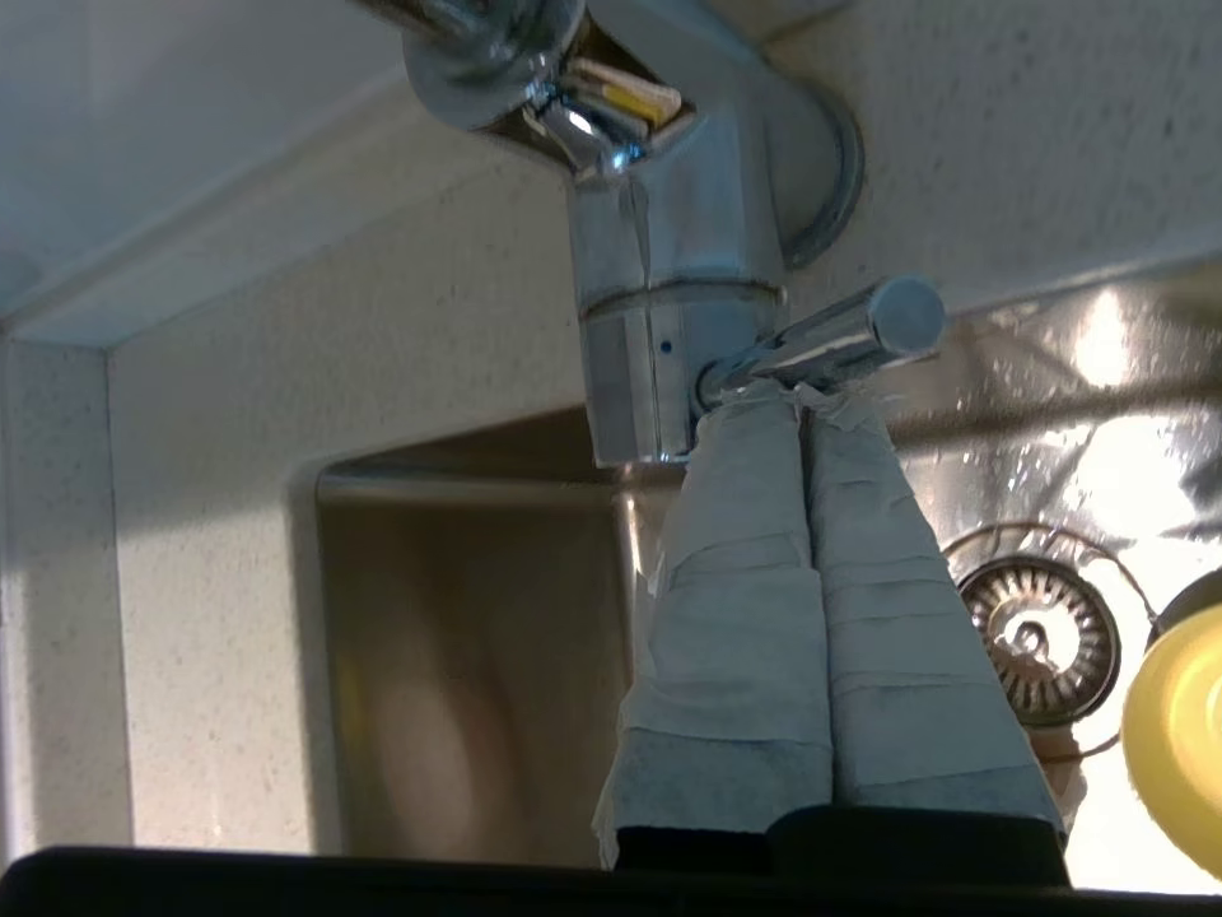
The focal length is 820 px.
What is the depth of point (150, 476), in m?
0.444
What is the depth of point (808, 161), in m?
0.214
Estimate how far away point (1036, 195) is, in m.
0.203
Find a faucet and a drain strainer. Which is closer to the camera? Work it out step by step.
Faucet: at (708, 148), depth ≈ 17.2 cm
Drain strainer: at (1043, 619), depth ≈ 40.0 cm
Compare the depths: 17.2 < 40.0
Closer to the camera: faucet
